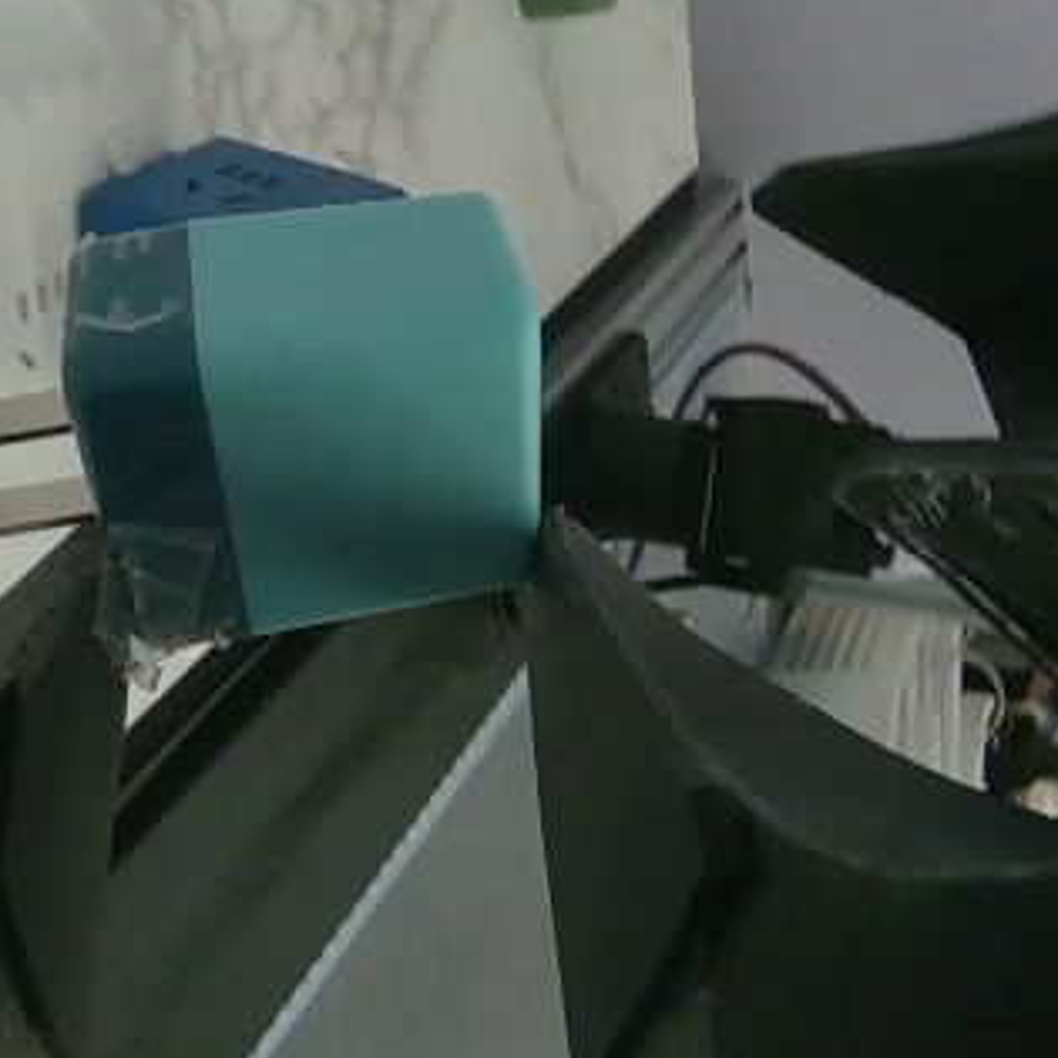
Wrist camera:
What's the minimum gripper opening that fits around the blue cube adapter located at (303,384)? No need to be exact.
approximately 4 centimeters
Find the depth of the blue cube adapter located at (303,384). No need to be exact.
approximately 12 centimeters
